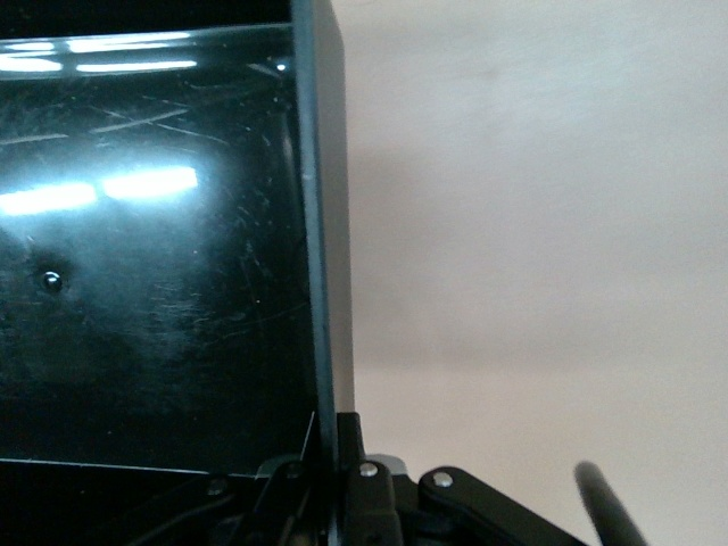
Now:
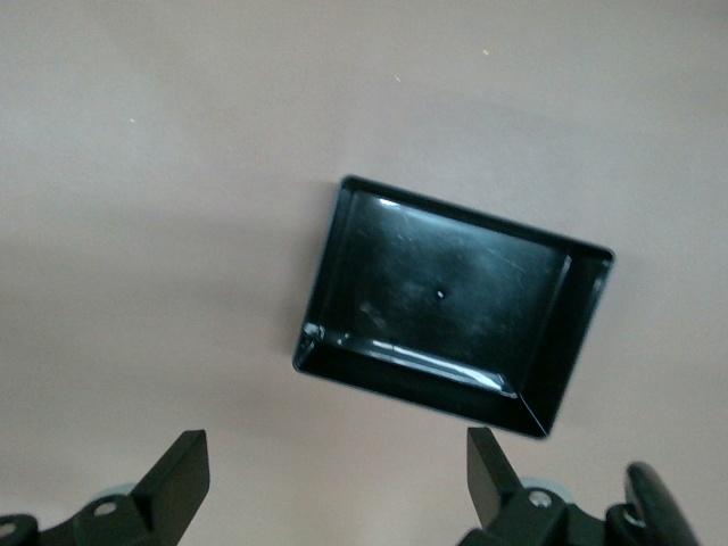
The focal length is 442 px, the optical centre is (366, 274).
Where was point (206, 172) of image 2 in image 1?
hidden
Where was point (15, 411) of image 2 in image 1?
out of view
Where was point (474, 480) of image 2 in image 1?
on the gripper
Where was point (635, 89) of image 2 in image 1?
out of view
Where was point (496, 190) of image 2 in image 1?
out of view
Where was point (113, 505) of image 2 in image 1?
on the gripper
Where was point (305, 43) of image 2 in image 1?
out of view
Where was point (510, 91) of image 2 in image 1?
out of view
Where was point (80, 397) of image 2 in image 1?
out of view
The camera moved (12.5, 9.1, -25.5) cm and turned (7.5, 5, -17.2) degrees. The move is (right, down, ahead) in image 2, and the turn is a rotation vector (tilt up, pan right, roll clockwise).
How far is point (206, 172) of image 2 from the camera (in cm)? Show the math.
Same point in image 1: hidden, so can't triangulate
Depth: about 60.1 cm
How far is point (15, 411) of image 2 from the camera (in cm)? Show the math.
Same point in image 1: out of view, so can't triangulate
Depth: about 67.1 cm
